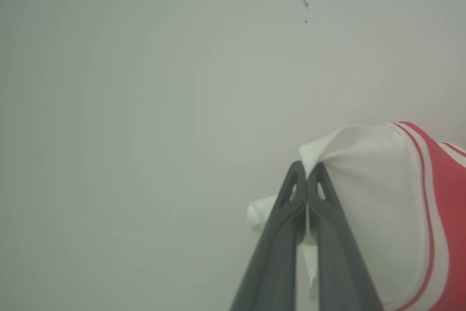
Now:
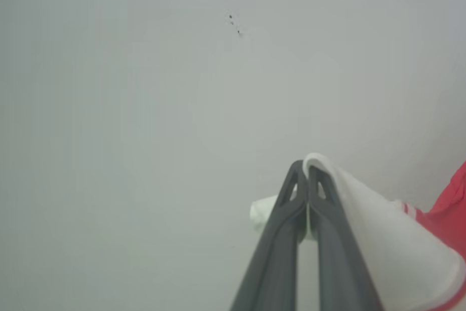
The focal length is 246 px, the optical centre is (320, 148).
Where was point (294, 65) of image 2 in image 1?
[384, 64]
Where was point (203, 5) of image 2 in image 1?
out of view
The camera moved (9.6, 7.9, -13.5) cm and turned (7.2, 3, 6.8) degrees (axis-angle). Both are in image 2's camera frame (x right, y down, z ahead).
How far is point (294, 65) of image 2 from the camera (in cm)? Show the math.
Same point in image 1: (384, 64)
Lens distortion: small
Without the rotation = (384, 64) rotated by (-7.2, -3, -6.8) degrees = (360, 92)
Parallax in x = 360 - 294 = 66 px
Pixels from centre = 360 - 320 = 40 px
Depth = (focal length · move right - pixels from centre · move ahead) / parallax = (246 · 9.6 - 40 · (-13.5)) / 66 = (2361.6 - (-540)) / 66 = 2901.6 / 66 = 44.0 cm
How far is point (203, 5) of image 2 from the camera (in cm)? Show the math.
Same point in image 1: out of view, so can't triangulate
Depth ≈ 40.5 cm
